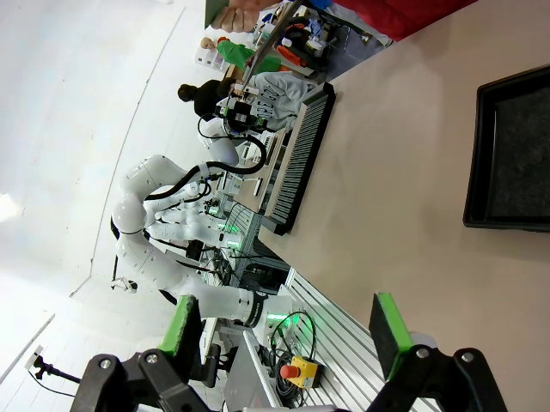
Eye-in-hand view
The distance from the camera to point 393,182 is 0.51 m.
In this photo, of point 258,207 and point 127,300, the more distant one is point 127,300.
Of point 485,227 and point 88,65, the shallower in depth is point 485,227.
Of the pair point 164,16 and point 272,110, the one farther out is point 164,16.
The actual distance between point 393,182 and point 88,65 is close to 5.47 m.
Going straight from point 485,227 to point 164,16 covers 5.74 m.
